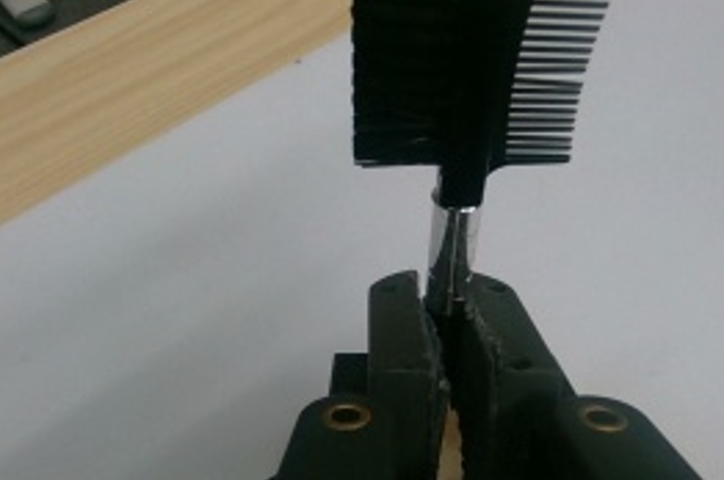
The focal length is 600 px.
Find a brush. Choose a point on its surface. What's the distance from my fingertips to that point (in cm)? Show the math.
Where the fingertips would meet: at (435, 324), depth ~ 11.4 cm
Brush: at (476, 23), depth ~ 7.9 cm
Forward = object depth - fingertip depth = 7.9 - 11.4 = -3.5 cm
Right of the fingertips ~ 0.3 cm
Down from the fingertips ~ -4.2 cm
Distance = sqrt(forward**2 + right**2 + down**2) = sqrt((-3.5)**2 + 0.3**2 + (-4.2)**2) = 5.5 cm
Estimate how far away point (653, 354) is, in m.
0.237
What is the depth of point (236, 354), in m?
0.214
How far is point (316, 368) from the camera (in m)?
0.216
